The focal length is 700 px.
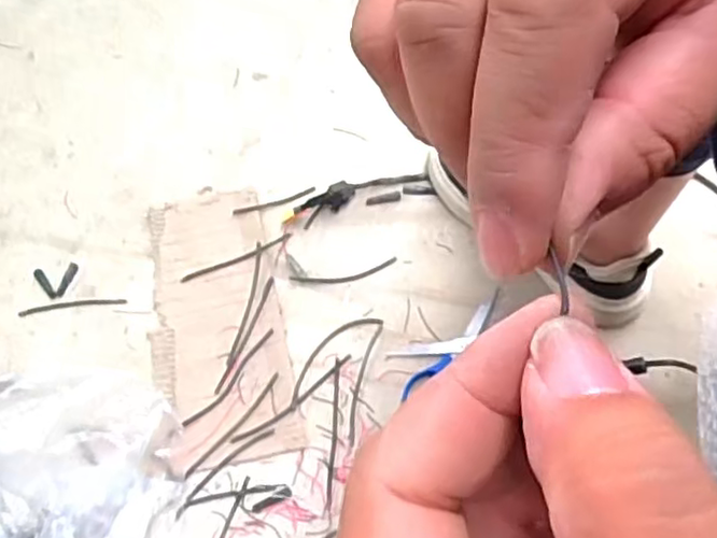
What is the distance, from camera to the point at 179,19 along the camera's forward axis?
891 millimetres

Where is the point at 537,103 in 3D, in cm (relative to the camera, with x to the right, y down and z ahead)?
(2.8, -2.6, 10.9)

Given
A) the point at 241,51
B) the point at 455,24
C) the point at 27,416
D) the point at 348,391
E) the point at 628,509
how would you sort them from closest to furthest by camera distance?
the point at 628,509 < the point at 455,24 < the point at 27,416 < the point at 348,391 < the point at 241,51

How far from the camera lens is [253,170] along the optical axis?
815mm

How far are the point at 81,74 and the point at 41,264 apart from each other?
257mm

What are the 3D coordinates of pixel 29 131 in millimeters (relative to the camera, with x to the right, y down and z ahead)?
(-397, -166, 849)

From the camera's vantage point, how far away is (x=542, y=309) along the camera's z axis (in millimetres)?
117

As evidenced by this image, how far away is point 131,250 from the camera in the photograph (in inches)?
30.59

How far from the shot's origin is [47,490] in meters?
0.63

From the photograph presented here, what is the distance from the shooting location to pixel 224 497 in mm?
660

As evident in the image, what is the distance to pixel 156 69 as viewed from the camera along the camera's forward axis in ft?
2.83

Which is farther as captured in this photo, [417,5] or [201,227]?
[201,227]

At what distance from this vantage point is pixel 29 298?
75.4 centimetres

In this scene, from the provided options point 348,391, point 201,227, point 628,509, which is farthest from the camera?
point 201,227

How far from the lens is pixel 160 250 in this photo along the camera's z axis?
767mm

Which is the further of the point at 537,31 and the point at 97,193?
the point at 97,193

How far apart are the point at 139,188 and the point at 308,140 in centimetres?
20.2

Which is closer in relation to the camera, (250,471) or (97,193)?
(250,471)

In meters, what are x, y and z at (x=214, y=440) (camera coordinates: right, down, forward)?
(-0.139, 0.166, 0.681)

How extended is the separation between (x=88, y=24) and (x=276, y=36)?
24.7 centimetres

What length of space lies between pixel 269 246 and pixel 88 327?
20.6 cm

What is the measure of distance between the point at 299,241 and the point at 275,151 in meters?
0.13

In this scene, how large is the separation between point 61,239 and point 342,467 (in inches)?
15.83
